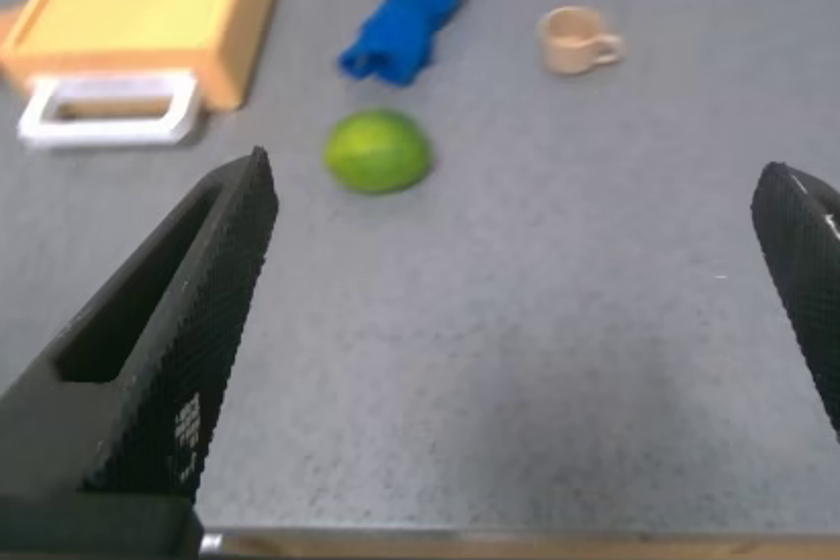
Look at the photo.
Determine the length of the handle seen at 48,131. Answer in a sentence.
The maximum extent of the handle seen at 48,131 is roughly 153 mm.
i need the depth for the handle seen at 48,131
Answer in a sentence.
The handle seen at 48,131 sits 559 mm from the camera.
